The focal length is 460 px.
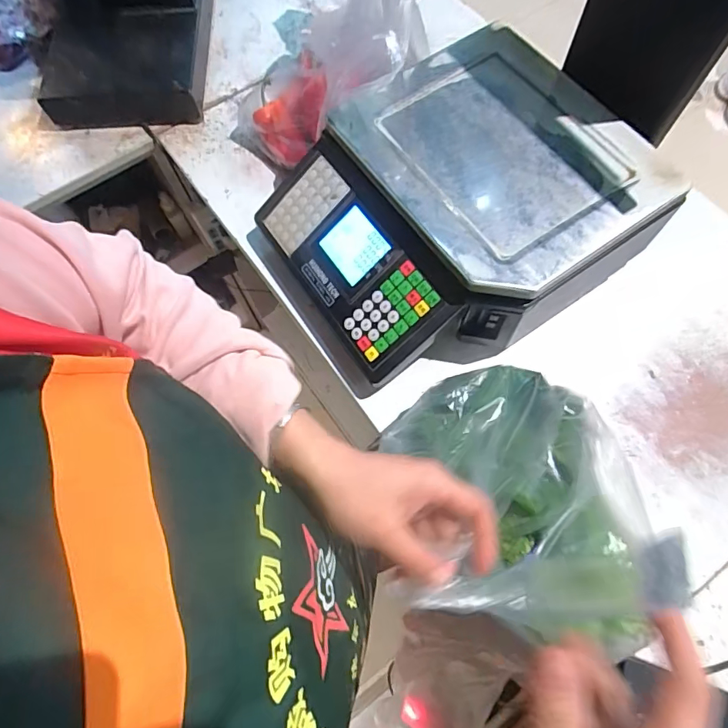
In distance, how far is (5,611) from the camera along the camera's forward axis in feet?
0.479

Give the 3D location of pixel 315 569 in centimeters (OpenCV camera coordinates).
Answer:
(-3.1, 13.2, 29.8)

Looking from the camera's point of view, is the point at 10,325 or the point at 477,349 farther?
the point at 477,349

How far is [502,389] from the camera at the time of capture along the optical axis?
18.57 inches

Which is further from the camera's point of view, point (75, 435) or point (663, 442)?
point (663, 442)

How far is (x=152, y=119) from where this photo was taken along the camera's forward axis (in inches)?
30.64

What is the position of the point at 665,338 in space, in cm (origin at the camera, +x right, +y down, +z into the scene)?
(39.9, -3.3, 61.3)

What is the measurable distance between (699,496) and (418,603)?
0.439 meters

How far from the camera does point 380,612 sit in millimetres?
1230

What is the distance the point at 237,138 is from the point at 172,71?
0.143 metres

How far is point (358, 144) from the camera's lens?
1.877 feet

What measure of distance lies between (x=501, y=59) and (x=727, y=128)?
1526 mm

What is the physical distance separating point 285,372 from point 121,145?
2.196ft

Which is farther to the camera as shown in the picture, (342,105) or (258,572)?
(342,105)

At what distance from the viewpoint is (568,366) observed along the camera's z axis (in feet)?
1.999

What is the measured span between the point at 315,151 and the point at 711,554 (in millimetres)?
690

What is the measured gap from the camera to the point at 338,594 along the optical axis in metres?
0.324

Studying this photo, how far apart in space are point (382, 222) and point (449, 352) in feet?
0.617

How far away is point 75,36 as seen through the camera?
2.611 feet

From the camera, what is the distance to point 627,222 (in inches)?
19.77

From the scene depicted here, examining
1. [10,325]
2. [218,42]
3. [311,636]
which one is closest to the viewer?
[10,325]

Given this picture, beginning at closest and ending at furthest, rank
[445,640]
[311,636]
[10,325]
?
[10,325] → [311,636] → [445,640]

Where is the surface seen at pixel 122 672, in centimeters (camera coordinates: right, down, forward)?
(-8.5, 10.9, 16.4)
